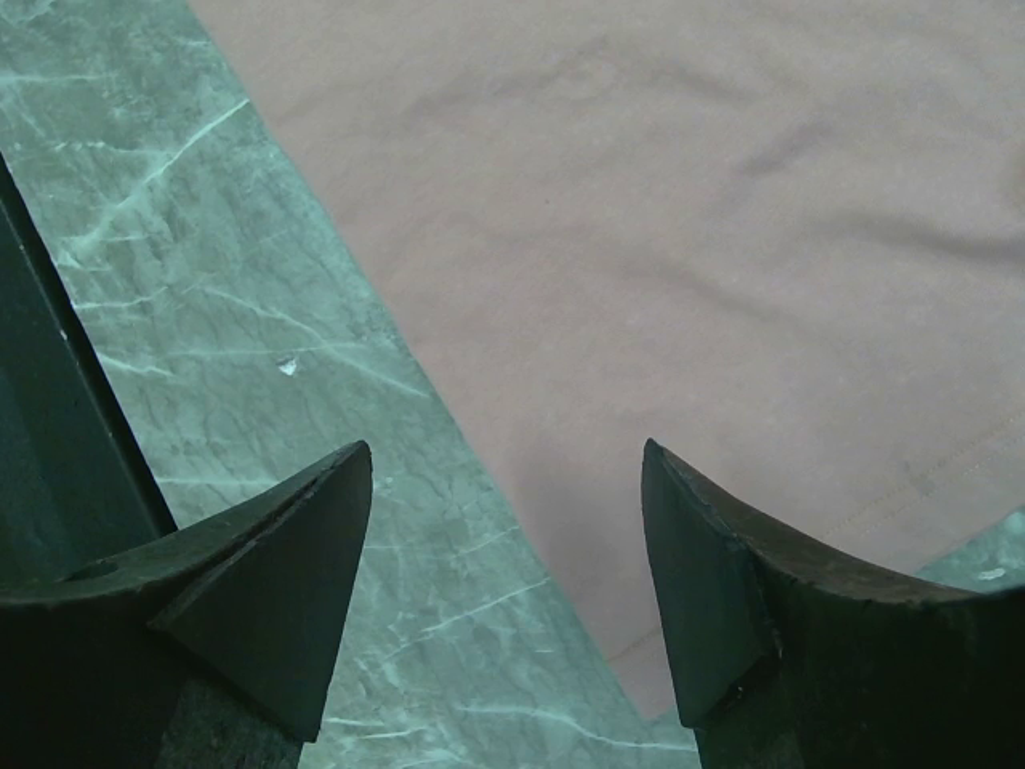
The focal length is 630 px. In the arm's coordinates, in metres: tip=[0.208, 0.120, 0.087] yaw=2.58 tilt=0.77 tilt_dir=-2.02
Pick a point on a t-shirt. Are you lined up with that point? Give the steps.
T-shirt: pixel (673, 241)
Spot straight below the gripper: (537, 408)
Offset right in the image ≈ 0.047 m
Offset up in the image ≈ 0.059 m
Image right, in the arm's axes = (cos(yaw), sin(yaw)) = (cos(2.58), sin(2.58)) = (-0.846, 0.533)
Image up, in the arm's axes = (-sin(yaw), cos(yaw)) = (-0.533, -0.846)
Move = offset right × image right + offset up × image up = 0.047 × (-0.846, 0.533) + 0.059 × (-0.533, -0.846) = (-0.071, -0.025) m
Goal = tip + move = (0.208, 0.120) + (-0.071, -0.025) = (0.137, 0.095) m
Length of the move = √((-0.071)² + (-0.025)²) = 0.075 m
Lined up (within 0.02 m)? 0.075 ≥ 0.02, so no
